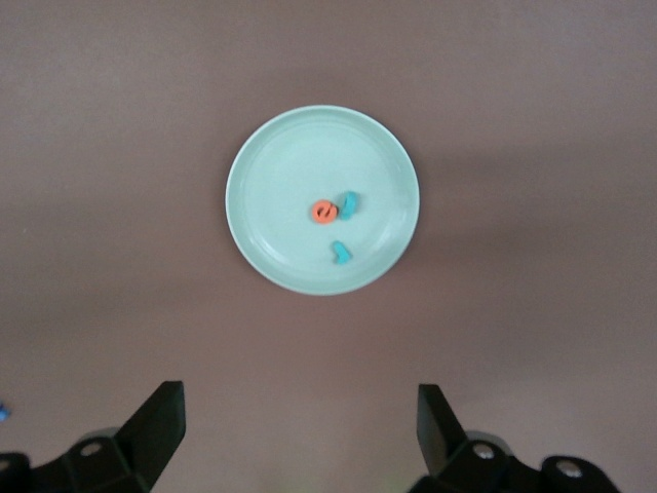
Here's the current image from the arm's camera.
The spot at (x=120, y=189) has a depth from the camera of 416 mm.
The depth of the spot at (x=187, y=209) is 427 mm.
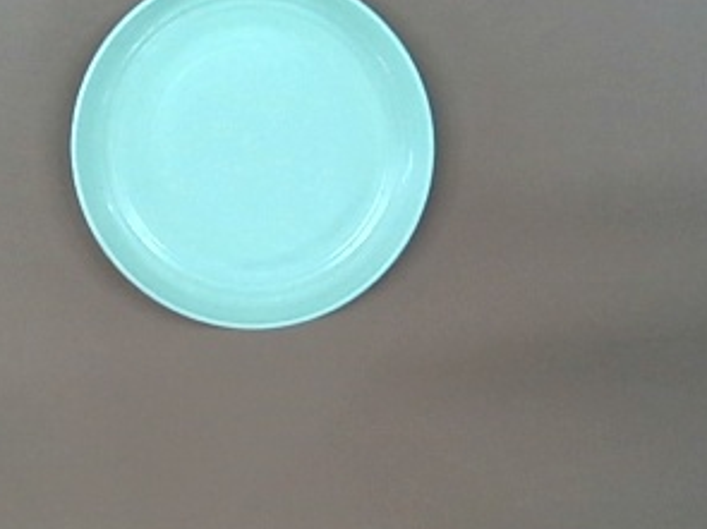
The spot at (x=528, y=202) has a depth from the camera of 559 mm.
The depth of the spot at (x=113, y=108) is 509 mm.
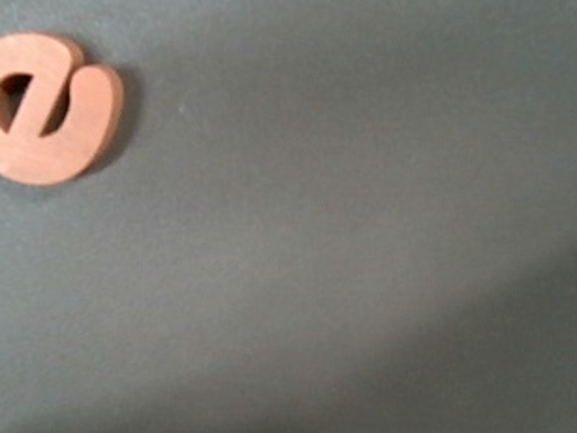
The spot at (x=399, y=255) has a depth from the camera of 135 mm.
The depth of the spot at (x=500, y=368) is 139 mm.
